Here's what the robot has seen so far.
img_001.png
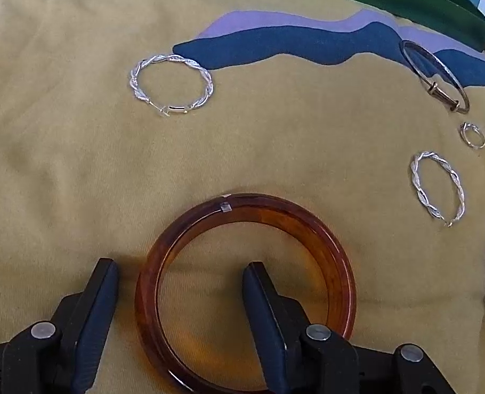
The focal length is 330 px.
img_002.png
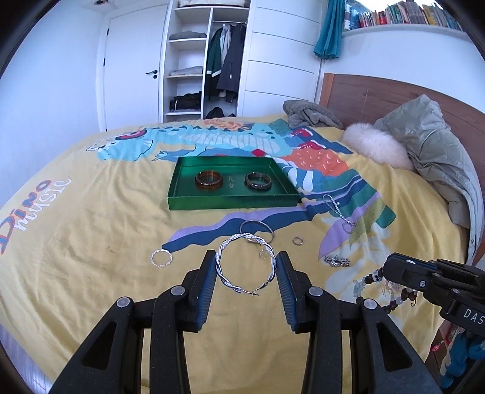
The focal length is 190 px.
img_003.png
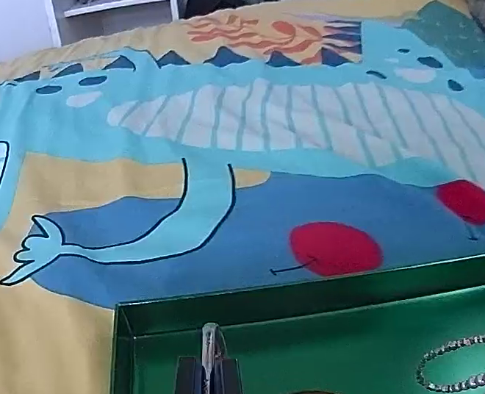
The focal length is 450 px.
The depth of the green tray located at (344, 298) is 273 millimeters.
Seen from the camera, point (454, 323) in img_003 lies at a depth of 267 millimeters.
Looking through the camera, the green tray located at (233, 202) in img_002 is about 403 millimeters away.
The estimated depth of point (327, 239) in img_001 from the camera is 114 millimeters.
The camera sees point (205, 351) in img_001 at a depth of 96 millimeters.
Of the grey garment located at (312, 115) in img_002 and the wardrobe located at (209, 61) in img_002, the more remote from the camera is the wardrobe.
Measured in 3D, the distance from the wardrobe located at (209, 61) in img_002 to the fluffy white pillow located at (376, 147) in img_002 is 1580 millimeters.
